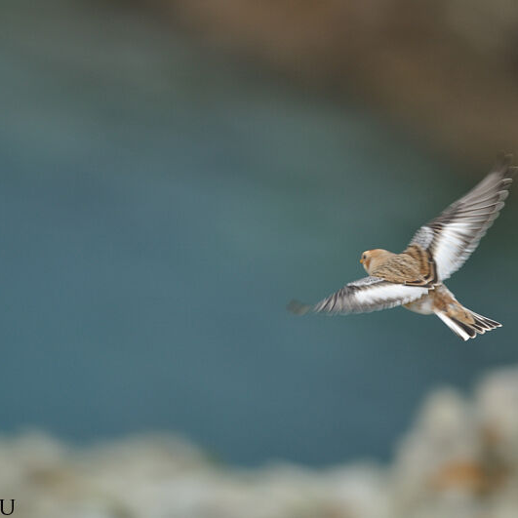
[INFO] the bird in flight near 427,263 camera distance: 122 cm
